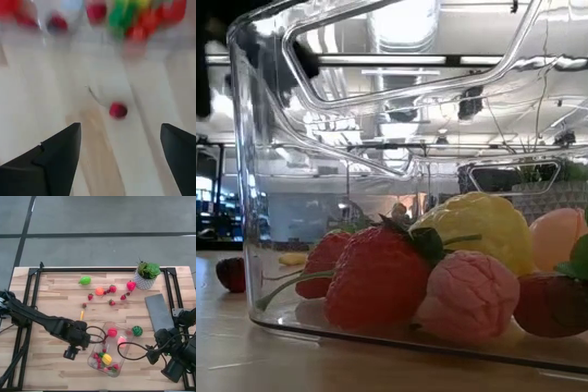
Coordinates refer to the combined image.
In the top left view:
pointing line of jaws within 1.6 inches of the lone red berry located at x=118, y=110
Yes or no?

yes

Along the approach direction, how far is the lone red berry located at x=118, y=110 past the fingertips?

Roughly 8.3 centimetres ahead of the tips.

